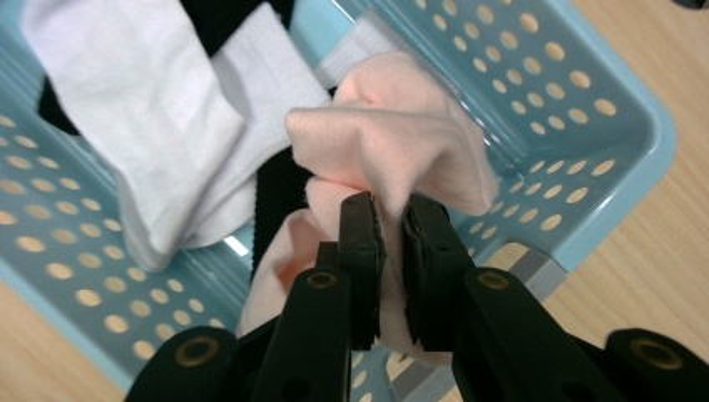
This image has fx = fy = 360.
Question: Compute the depth of the spot at pixel (671, 139) in camera coordinates. Answer in centimeters.
Answer: 13.0 cm

Question: Estimate the distance from the camera to the spot at pixel (183, 131). Answer in centimeters.
Answer: 17.9 cm

Question: distance from camera to the spot at pixel (566, 47)? Answer in centimeters.
Answer: 13.5 cm

Question: How far into the scene is the spot at pixel (669, 181), counting from the camera? Answer in centimeters.
Answer: 21.5 cm

